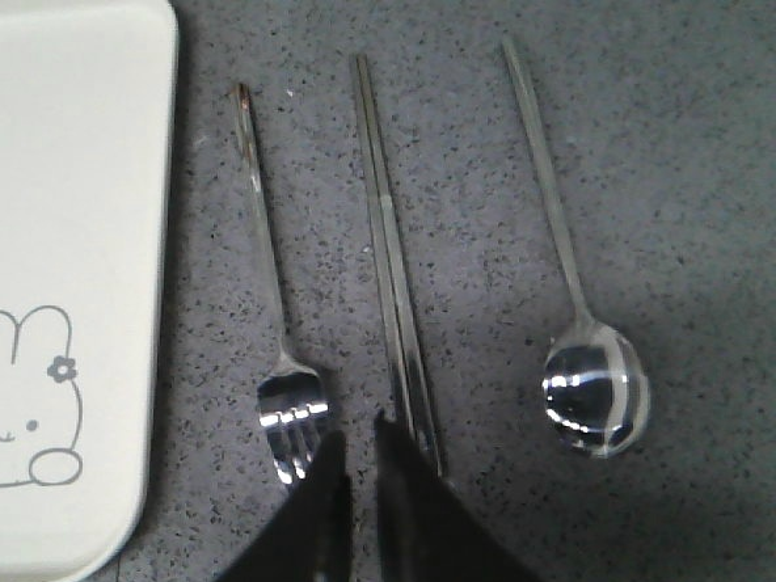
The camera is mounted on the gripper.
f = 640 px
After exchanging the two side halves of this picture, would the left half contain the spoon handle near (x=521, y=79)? yes
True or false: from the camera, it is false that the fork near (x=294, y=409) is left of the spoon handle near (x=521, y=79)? false
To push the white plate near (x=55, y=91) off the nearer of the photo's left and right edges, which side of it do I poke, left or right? right
